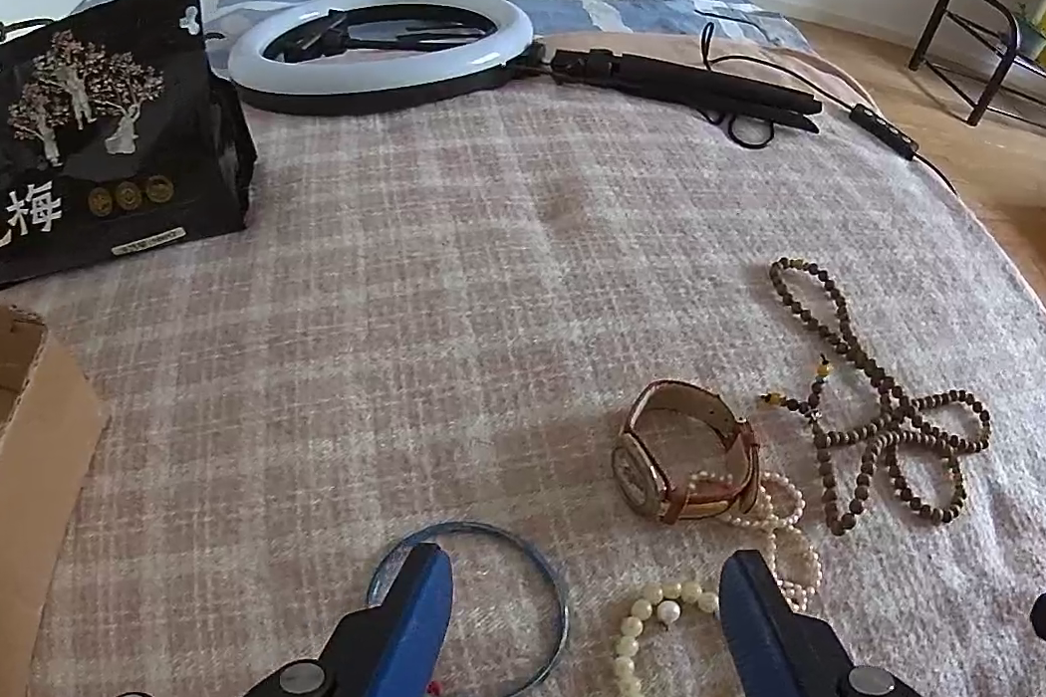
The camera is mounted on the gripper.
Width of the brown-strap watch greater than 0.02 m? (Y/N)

Y.

